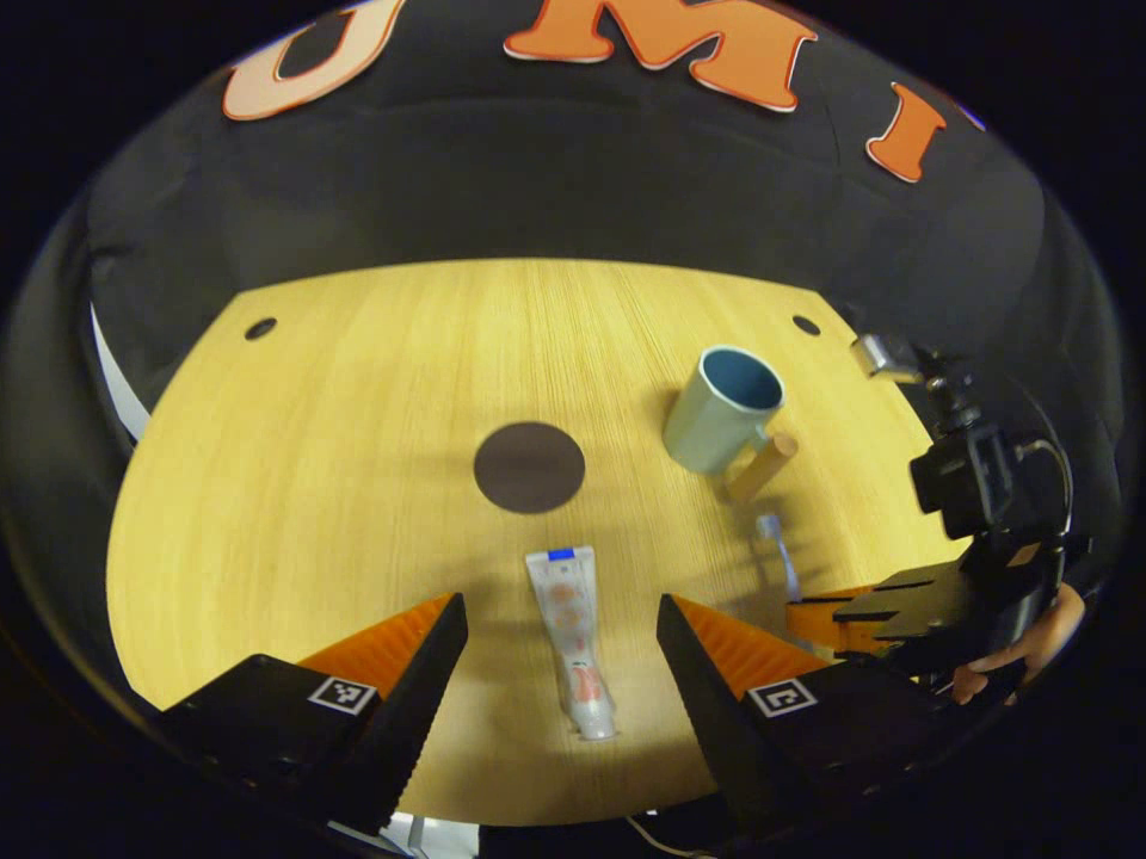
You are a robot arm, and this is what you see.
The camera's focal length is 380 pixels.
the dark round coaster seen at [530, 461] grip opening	10 centimeters
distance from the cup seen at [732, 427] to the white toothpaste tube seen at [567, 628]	22 centimeters
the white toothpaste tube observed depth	24 centimeters
